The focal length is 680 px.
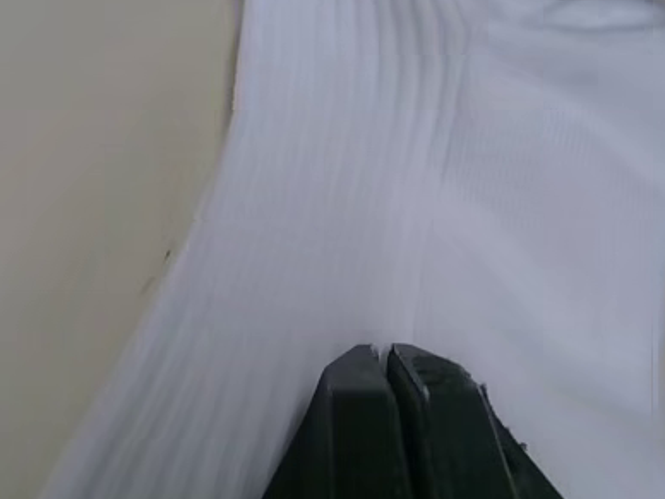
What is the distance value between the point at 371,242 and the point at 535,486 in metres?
0.052

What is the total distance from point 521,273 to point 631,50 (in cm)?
5.4

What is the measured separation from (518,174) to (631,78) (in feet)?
0.109

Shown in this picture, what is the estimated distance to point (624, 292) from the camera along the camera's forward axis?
11.4 centimetres

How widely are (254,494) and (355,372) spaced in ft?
0.066

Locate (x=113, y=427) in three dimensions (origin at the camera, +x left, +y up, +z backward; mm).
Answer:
(28, -23, -85)

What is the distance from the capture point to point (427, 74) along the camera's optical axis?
4.89 inches

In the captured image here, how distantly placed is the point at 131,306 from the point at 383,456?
0.051 metres

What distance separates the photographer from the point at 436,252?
0.360ft

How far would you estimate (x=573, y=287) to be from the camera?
0.368 ft

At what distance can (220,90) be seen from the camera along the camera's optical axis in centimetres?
12.8

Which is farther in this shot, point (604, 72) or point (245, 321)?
point (604, 72)

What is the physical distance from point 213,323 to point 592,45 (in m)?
0.090

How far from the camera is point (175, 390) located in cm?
8.8

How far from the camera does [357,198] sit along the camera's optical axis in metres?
0.112

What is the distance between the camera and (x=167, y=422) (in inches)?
3.34

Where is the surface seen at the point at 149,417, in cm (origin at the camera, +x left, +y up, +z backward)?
(2.4, -2.2, -8.6)

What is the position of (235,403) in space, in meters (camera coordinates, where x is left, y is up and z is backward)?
(0.013, -0.020, -0.087)

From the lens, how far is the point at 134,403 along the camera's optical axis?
0.285ft
